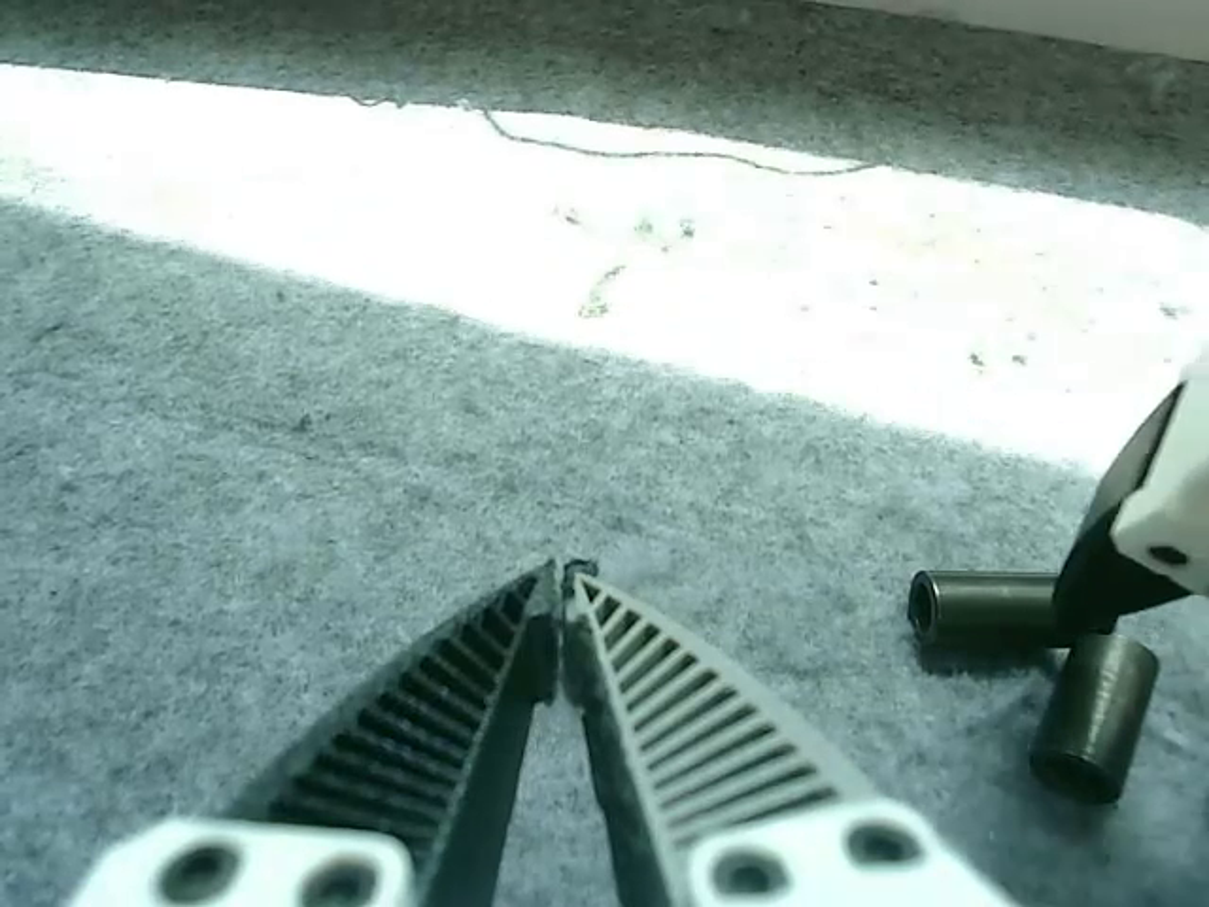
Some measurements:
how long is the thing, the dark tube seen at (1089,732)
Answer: 37 mm
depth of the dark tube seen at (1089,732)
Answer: 181 mm
